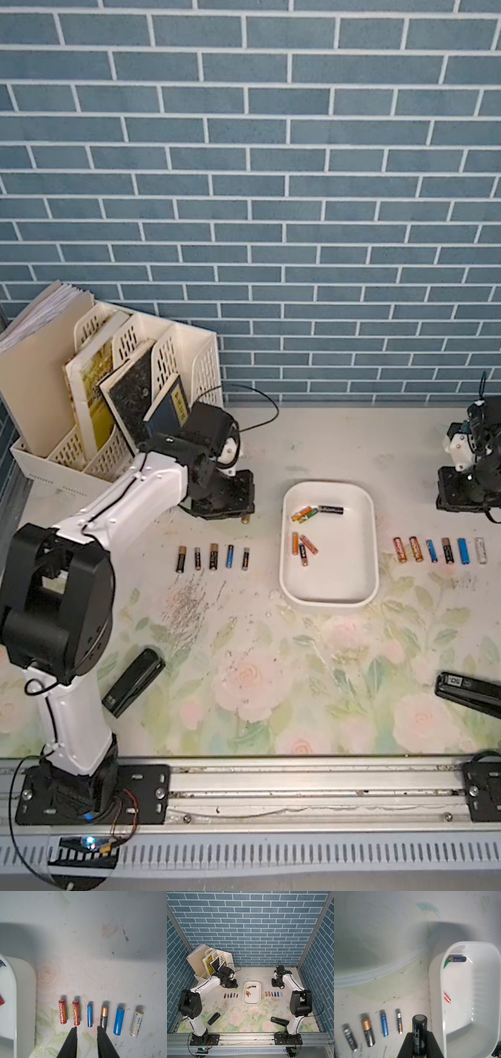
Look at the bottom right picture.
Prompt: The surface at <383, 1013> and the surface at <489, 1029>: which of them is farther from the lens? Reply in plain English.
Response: That would be the surface at <489, 1029>.

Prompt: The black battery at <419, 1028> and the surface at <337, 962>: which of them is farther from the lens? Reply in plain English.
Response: That would be the surface at <337, 962>.

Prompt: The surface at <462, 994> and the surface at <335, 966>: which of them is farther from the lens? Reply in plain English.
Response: That would be the surface at <462, 994>.

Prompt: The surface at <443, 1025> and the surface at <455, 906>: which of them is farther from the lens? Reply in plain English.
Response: That would be the surface at <455, 906>.

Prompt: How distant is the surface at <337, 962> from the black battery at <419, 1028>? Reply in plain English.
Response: I get 16 cm.

